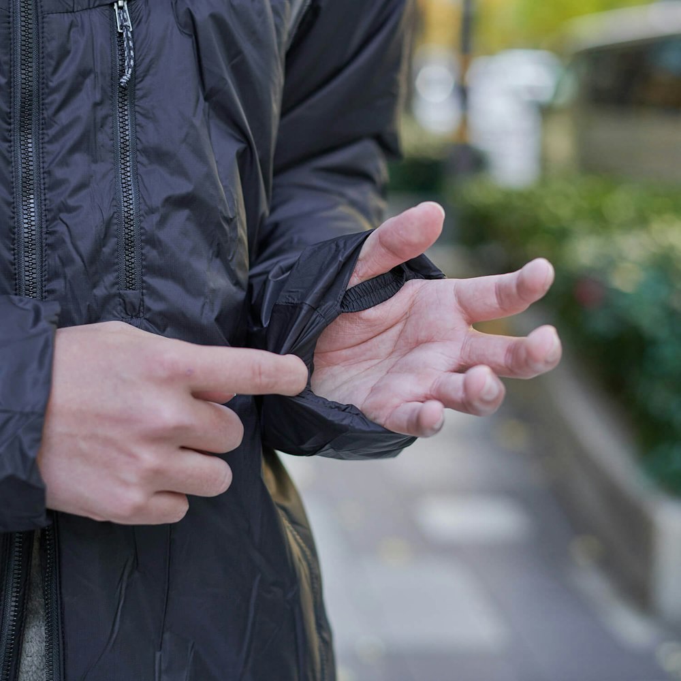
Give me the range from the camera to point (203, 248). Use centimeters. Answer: Depth: 126.1cm.
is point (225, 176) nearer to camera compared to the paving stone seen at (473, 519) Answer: Yes
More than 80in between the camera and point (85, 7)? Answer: No
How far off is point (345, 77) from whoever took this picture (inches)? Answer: The depth is 57.1in.
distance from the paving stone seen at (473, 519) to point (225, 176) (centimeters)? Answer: Just about 224.4cm.
